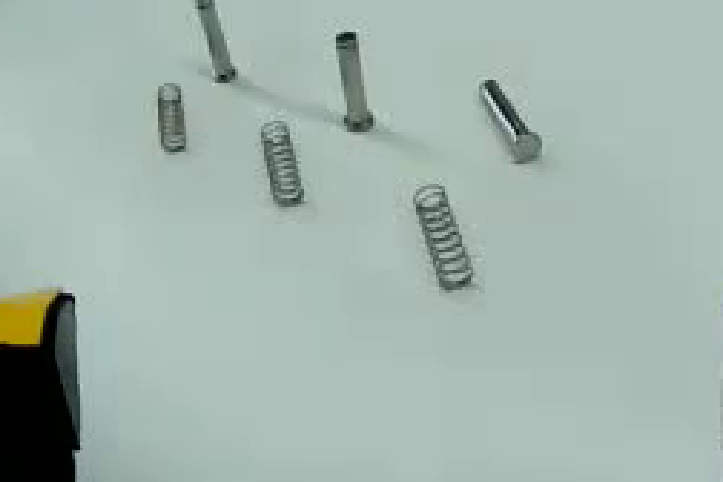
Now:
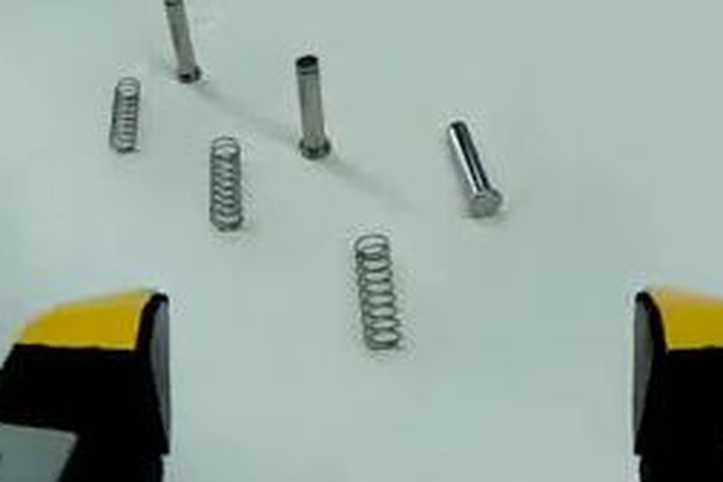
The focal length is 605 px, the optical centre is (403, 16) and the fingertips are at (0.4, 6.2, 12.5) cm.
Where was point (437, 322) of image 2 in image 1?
[498, 264]
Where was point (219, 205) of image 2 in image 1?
[278, 184]
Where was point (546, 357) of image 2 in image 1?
[607, 279]
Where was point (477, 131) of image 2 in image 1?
[508, 85]
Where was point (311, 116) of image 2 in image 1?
[353, 91]
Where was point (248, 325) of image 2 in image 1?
[320, 287]
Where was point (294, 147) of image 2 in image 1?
[338, 124]
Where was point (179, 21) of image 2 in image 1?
[212, 24]
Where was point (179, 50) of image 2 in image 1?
[214, 52]
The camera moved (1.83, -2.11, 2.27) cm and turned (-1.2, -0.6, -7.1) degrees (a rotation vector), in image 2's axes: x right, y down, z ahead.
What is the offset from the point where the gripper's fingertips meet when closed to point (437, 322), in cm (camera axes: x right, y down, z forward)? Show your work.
In image 1: (498, 264)
Lens distortion: too large to triangulate
Depth ≈ 22.7 cm
Right of the camera ≈ 1.4 cm
Down from the camera ≈ 12.7 cm
From the fingertips = (right, down, depth) − fingertips = (1.4, 12.7, 22.7) − (0.4, 6.2, 12.5) = (1.0, 6.5, 10.2) cm
Between the fingers? no
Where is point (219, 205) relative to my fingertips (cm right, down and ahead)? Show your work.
In image 1: (278, 184)
Lens distortion: too large to triangulate
Depth ≈ 27.4 cm
Right of the camera ≈ -8.9 cm
Down from the camera ≈ 9.2 cm
From the fingertips = (right, down, depth) − fingertips = (-8.9, 9.2, 27.4) − (0.4, 6.2, 12.5) = (-9.3, 3.0, 14.9) cm
Between the fingers? no
